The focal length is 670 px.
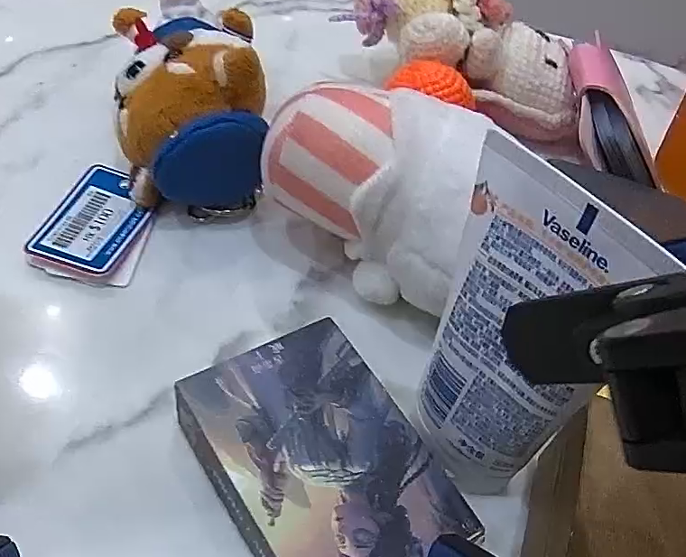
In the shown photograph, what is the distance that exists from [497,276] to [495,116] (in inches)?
7.67

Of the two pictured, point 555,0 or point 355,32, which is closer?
point 355,32

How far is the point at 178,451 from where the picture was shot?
20.4 centimetres

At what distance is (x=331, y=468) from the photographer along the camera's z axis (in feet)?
0.60

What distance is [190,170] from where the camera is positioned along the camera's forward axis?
247 mm

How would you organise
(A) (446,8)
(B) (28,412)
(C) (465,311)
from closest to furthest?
(C) (465,311) < (B) (28,412) < (A) (446,8)

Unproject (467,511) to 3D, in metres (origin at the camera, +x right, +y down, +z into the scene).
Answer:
(0.037, 0.064, 0.181)

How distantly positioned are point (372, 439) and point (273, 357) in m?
0.04

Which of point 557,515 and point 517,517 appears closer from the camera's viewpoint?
point 557,515

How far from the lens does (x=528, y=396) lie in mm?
170

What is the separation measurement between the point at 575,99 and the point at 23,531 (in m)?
0.31

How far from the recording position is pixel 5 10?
0.40 metres

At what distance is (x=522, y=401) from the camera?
172 mm

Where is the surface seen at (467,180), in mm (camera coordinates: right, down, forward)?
(40, -32, 212)

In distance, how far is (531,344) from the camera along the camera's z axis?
137mm

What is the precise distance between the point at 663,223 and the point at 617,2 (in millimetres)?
1217

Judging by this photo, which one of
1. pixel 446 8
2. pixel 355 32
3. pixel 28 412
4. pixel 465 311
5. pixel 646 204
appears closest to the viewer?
pixel 465 311

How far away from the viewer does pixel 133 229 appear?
10.32 inches

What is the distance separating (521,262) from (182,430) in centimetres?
11.6

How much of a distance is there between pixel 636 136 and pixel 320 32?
205 mm

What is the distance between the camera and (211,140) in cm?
24.2

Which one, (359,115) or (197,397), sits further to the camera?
(359,115)

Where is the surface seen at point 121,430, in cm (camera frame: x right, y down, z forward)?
(-7.2, 4.9, 20.7)
